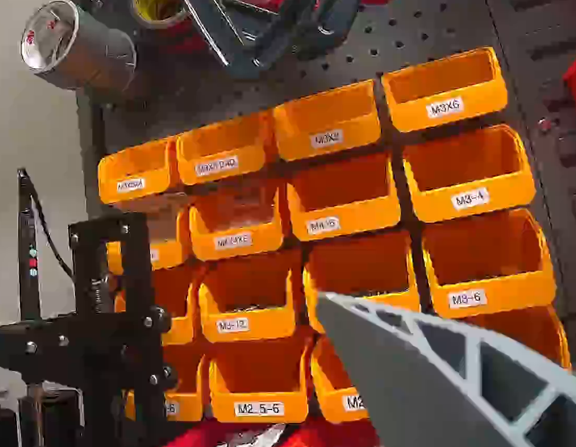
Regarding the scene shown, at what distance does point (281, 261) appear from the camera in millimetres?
514

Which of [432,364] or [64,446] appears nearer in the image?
[432,364]

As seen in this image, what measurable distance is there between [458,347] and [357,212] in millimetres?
364

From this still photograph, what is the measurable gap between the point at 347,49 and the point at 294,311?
0.27 meters

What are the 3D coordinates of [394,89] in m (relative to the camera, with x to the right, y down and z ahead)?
(0.100, -0.119, 0.479)

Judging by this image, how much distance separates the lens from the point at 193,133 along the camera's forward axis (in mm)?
508

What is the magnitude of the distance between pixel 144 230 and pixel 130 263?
0.107 feet

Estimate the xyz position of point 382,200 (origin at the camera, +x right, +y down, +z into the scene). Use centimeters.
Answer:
(7.9, -1.8, 44.5)

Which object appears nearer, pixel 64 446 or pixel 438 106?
pixel 438 106

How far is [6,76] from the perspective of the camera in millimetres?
824

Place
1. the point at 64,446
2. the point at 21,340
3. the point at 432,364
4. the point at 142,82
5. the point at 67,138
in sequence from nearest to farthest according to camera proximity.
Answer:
1. the point at 432,364
2. the point at 21,340
3. the point at 64,446
4. the point at 142,82
5. the point at 67,138

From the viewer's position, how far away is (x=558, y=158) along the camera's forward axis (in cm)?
48.2

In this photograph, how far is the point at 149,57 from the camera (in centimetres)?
57.4

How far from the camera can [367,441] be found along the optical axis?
0.47m

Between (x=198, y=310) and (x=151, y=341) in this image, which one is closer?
(x=151, y=341)

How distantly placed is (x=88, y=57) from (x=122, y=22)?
13.9 centimetres

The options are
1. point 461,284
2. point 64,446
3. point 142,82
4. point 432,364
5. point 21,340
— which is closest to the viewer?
point 432,364

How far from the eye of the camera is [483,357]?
3.39 inches

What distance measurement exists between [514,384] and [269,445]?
0.39 m

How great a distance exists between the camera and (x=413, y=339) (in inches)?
3.49

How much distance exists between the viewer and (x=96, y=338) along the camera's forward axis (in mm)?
405

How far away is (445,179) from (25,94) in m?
0.71

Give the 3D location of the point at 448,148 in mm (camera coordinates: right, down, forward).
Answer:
(142, -64, 473)
